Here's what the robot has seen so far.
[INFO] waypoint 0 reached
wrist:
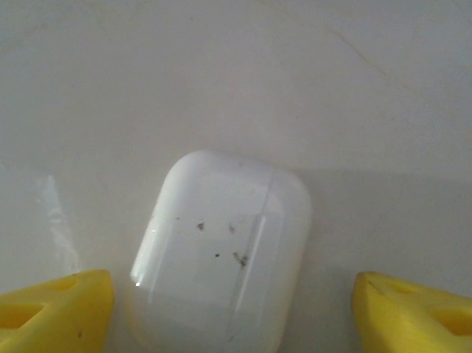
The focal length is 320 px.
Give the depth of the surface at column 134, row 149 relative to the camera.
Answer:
Roughly 11.0 centimeters.
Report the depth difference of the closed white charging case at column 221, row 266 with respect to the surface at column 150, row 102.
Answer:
Roughly -3.0 centimeters.
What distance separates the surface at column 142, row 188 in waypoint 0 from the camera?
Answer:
Roughly 10.7 centimeters.
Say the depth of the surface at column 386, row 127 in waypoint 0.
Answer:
Roughly 11.3 centimeters.
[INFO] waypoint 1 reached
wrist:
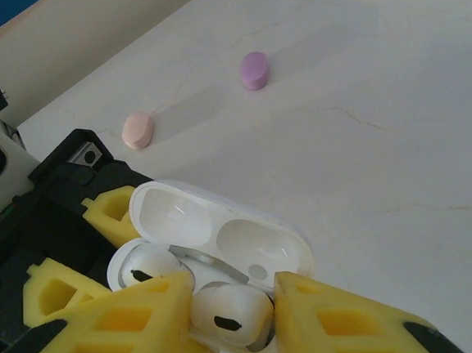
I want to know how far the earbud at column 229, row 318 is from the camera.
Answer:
Roughly 8.3 centimeters.
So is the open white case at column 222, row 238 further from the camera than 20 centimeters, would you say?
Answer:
No.
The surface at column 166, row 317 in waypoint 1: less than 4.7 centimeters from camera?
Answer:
No.
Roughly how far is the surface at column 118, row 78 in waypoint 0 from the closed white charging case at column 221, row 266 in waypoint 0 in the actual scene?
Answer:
Roughly 7.8 centimeters.
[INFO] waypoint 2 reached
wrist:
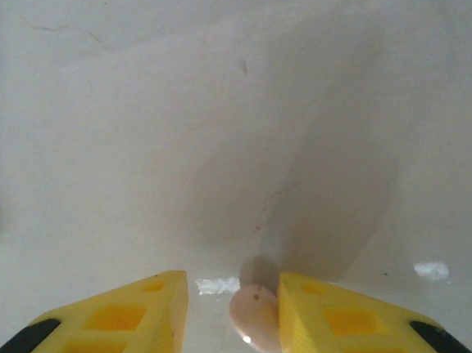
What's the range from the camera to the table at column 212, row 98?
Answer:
Roughly 8.8 centimeters.
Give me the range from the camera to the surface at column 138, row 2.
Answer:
Roughly 8.4 centimeters.
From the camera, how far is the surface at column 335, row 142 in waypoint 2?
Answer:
Roughly 8.5 centimeters.
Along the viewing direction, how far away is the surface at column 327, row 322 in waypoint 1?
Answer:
Roughly 7.2 centimeters.
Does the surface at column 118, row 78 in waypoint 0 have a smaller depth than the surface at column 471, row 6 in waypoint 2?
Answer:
No.
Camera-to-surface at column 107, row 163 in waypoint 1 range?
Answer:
Roughly 15.8 centimeters.
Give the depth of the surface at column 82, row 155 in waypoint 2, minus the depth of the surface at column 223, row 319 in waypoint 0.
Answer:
2.1 centimeters.
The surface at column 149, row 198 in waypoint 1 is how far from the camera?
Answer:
Roughly 10.3 centimeters.
